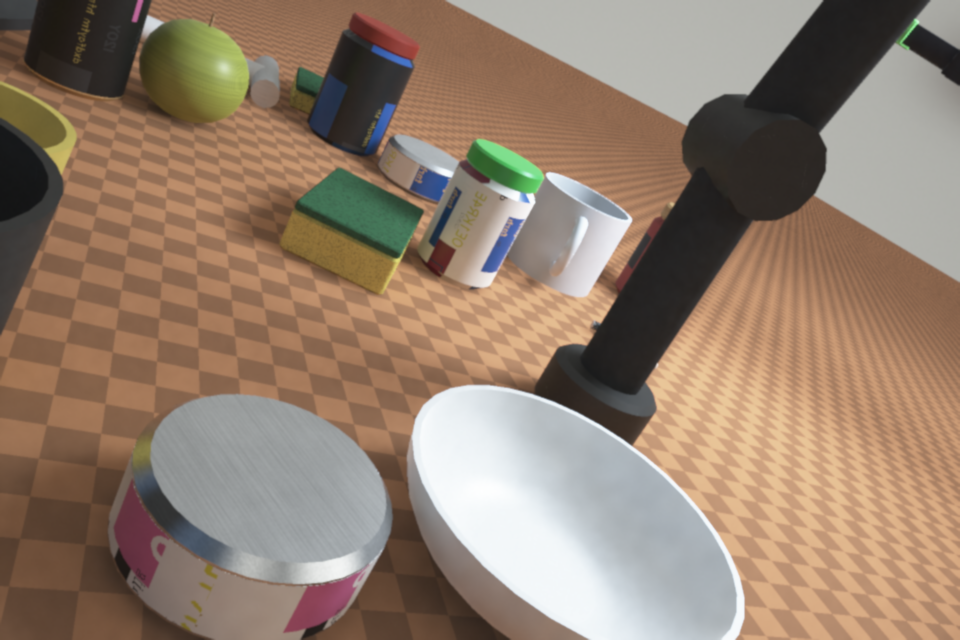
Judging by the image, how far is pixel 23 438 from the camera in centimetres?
25.4

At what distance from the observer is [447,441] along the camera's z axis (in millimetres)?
332

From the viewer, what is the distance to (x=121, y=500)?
0.225m

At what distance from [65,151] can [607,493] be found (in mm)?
264

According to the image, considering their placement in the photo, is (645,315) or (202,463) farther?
(645,315)

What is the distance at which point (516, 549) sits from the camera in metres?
0.320

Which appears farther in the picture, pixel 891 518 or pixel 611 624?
pixel 891 518

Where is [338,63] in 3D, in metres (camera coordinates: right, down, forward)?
(-0.131, -0.238, 0.704)

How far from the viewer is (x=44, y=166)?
0.571 ft

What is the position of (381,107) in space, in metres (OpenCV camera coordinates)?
(-0.093, -0.201, 0.718)

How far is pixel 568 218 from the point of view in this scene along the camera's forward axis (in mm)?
647

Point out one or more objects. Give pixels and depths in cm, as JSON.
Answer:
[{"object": "mug", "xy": [558, 227], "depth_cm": 65.1}, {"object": "can", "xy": [417, 167], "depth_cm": 69.9}]

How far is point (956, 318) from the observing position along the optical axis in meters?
2.333

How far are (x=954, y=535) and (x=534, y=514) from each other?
44.8 centimetres

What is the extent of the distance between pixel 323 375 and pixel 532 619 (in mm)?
178

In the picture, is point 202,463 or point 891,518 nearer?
point 202,463

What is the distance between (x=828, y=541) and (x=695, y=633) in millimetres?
238

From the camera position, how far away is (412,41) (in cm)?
72.2
